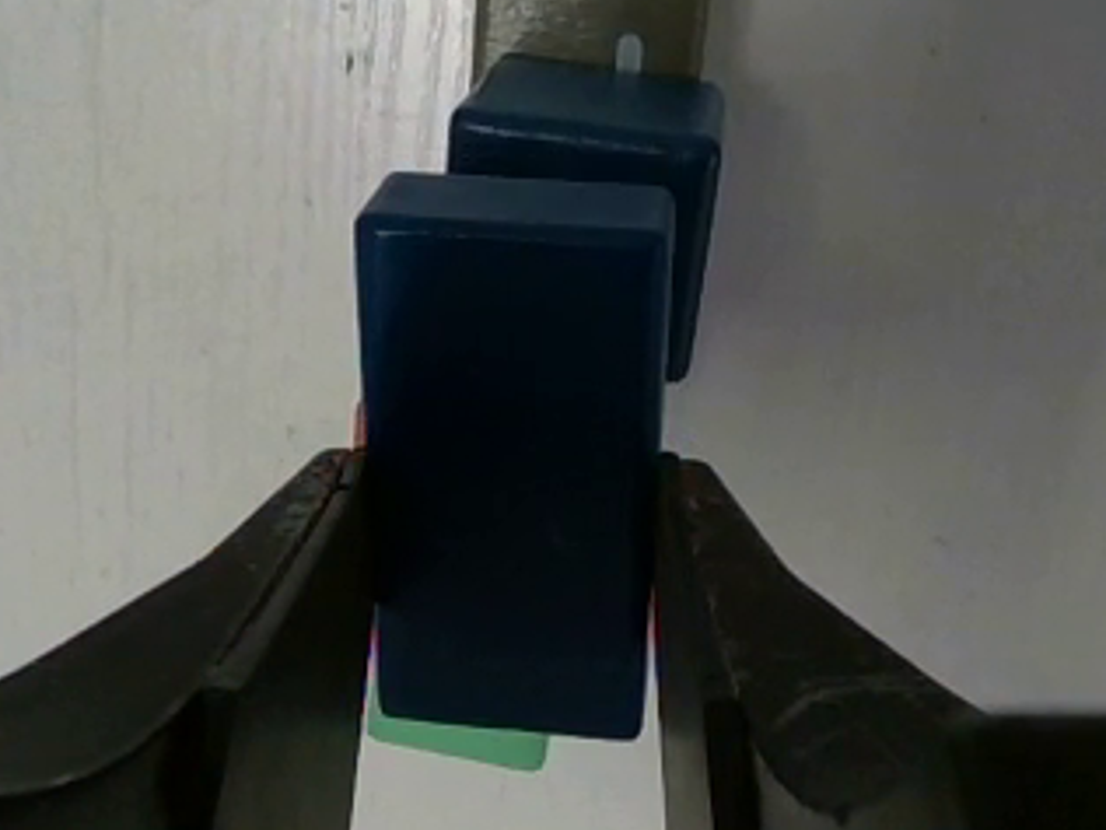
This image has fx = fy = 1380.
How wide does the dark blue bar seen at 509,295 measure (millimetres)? 29 mm
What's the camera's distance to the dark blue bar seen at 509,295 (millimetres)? 132 mm
